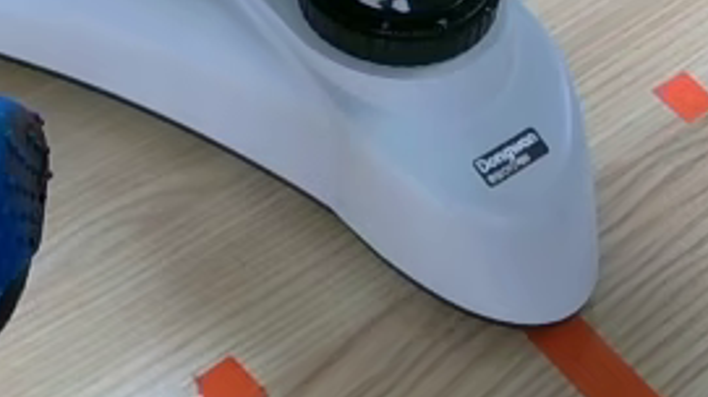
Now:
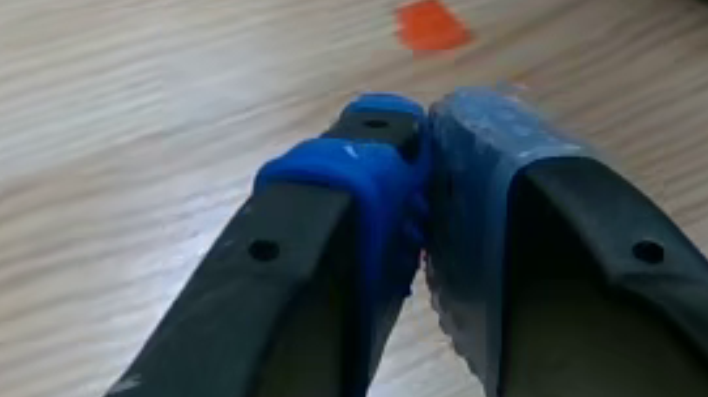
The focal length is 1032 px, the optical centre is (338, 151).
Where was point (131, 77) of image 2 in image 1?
out of view
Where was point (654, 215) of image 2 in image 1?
on the gripper
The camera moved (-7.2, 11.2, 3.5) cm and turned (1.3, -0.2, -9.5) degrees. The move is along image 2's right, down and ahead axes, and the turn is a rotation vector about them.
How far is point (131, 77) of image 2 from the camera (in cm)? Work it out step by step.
Same point in image 1: out of view, so can't triangulate
Depth by eye ≈ 26.3 cm
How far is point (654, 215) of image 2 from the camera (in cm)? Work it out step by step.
Same point in image 1: it moves with the camera, so can't triangulate
Depth by eye ≈ 9.5 cm
